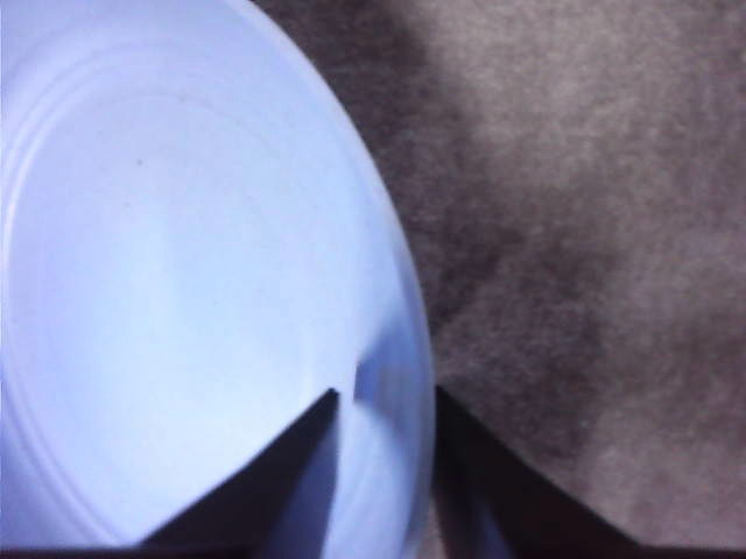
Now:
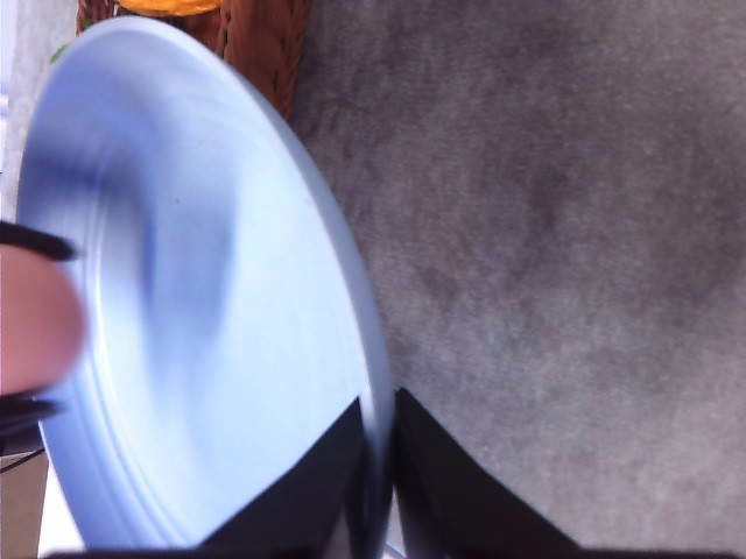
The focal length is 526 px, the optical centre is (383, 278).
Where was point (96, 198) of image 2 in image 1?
out of view
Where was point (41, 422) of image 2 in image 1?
out of view
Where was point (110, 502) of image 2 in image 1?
out of view
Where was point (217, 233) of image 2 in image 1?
out of view
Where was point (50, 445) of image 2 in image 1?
out of view
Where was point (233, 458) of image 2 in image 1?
out of view
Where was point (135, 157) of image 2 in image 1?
out of view
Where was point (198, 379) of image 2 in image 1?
out of view
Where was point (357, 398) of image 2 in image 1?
on the gripper
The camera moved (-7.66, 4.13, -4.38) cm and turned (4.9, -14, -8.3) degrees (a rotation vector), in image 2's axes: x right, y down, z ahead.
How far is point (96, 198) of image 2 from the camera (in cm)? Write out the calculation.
In image 1: out of view, so can't triangulate
Depth: about 20.9 cm
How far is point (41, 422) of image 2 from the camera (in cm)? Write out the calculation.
In image 1: out of view, so can't triangulate
Depth: about 21.0 cm
